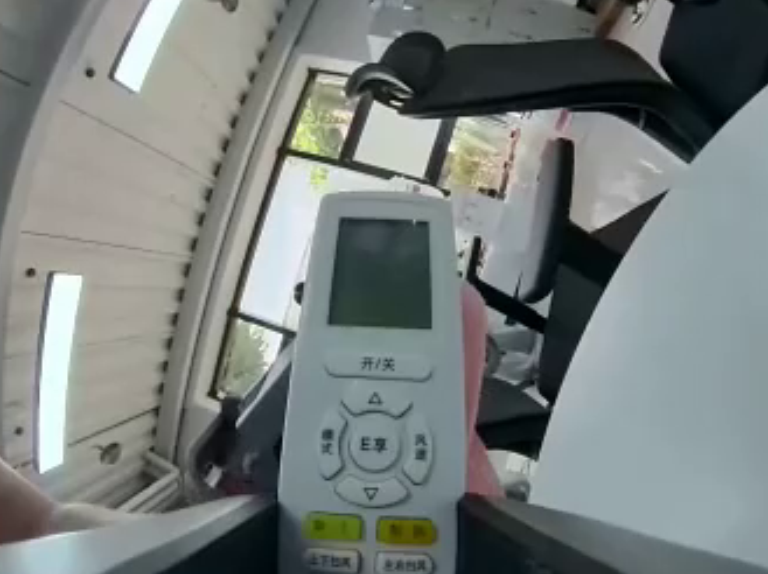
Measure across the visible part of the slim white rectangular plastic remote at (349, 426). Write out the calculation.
Physical size ≈ 4.9 cm
Edge pixels: (286, 420), (462, 439)
Size in the image = √((462 - 286)² + (439 - 420)²) = 177 px
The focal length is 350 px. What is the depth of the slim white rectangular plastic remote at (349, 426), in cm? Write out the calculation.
Depth = focal length × physical size / size in the image = 350 × 4.9 / 177 = 9.7 cm
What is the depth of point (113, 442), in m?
2.60
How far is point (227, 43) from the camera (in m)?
2.33
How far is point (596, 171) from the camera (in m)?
1.91
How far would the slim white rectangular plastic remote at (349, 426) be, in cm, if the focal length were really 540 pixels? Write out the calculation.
Depth = focal length × physical size / size in the image = 540 × 4.9 / 177 = 14.9 cm
